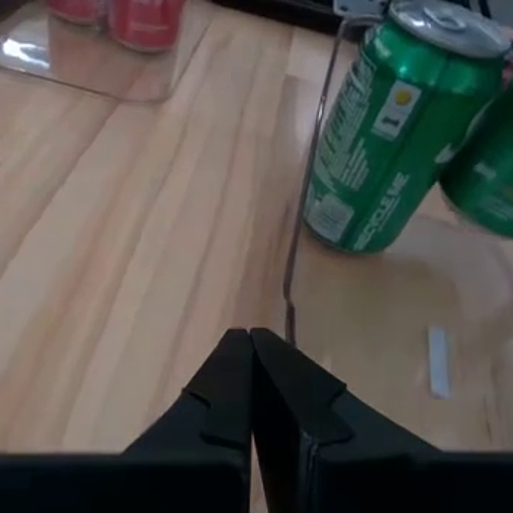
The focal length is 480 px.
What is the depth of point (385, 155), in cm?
23.0
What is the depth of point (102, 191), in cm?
28.8
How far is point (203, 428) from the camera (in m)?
0.06
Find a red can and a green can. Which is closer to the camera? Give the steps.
Red can: at (144, 31), depth ≈ 37.1 cm
Green can: at (422, 81), depth ≈ 20.3 cm
Depths: 20.3 < 37.1
Closer: green can
